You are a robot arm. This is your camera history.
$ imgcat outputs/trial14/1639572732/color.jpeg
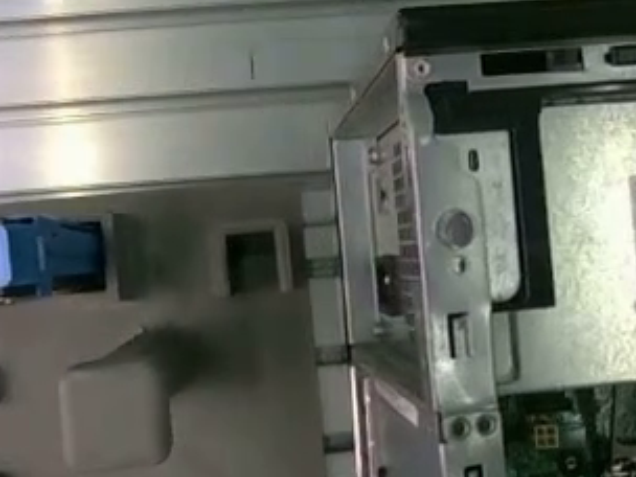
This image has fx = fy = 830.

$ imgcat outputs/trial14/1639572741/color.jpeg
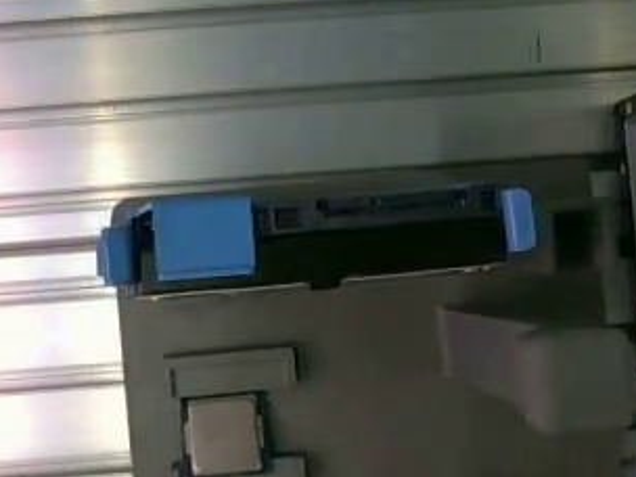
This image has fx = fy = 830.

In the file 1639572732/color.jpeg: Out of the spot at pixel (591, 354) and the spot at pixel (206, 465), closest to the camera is the spot at pixel (591, 354).
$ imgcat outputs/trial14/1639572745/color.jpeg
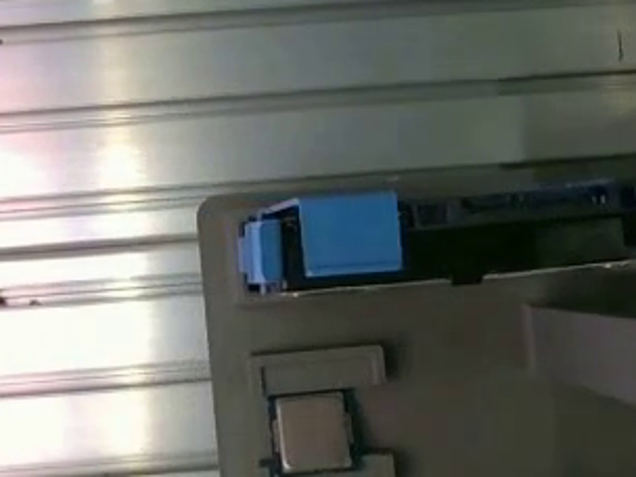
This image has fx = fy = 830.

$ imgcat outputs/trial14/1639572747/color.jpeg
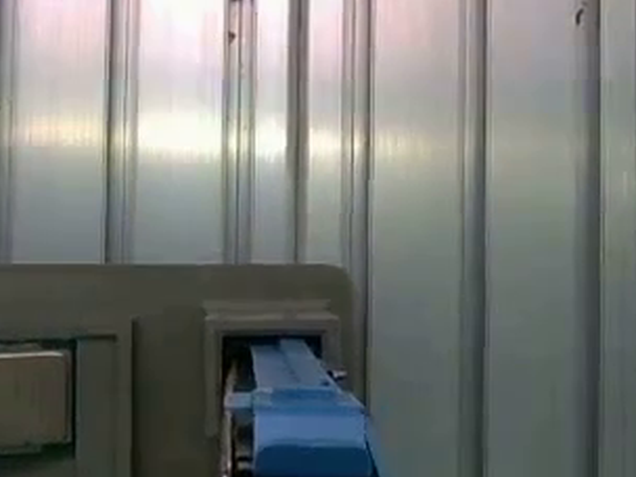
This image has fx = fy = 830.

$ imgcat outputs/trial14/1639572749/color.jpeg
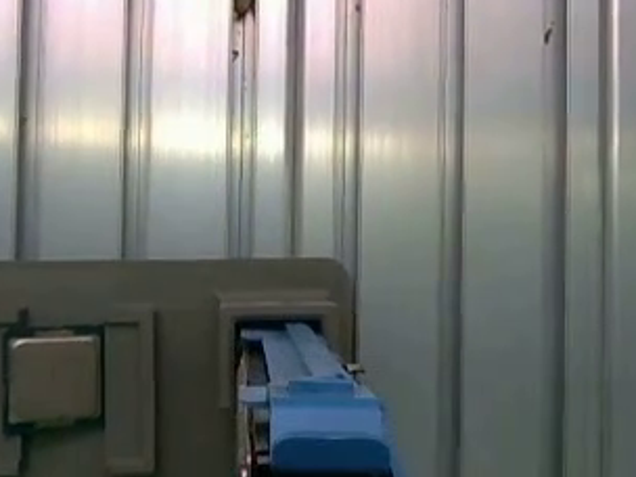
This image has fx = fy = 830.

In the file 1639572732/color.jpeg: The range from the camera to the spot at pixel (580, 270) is 22.7cm.
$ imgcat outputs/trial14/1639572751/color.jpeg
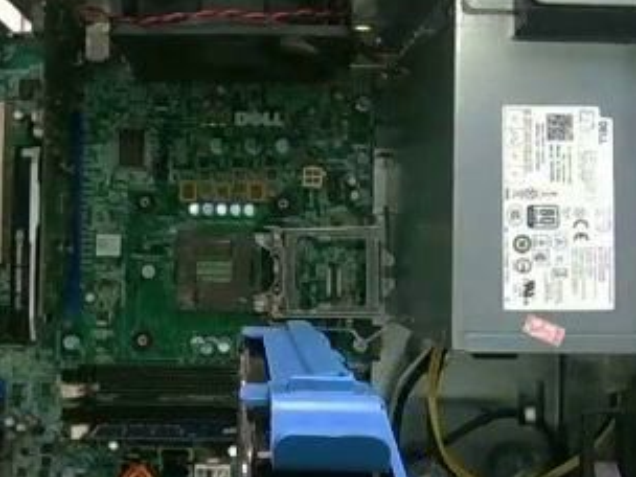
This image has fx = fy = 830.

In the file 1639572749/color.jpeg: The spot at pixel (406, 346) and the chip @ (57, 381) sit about 12.9cm from each other.
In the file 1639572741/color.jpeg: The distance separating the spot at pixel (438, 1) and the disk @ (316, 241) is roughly 20.8cm.
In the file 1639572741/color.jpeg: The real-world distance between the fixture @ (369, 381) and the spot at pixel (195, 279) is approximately 17.3cm.
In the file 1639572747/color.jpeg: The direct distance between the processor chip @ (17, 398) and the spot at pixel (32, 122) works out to 9.5cm.
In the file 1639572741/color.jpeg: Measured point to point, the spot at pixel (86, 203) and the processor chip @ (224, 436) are 12.1cm apart.
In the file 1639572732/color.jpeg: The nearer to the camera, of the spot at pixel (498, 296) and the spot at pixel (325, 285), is the spot at pixel (498, 296).
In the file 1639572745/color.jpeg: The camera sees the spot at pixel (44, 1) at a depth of 37.3cm.
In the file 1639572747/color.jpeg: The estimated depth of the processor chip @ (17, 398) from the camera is 26.4cm.
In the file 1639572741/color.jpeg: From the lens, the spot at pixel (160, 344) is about 36.4cm away.
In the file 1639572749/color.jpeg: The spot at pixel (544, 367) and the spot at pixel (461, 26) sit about 13.5cm from each other.
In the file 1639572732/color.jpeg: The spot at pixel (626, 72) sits 22.0cm from the camera.
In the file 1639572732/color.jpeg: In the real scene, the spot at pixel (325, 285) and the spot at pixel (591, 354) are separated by 16.8cm, point to point.
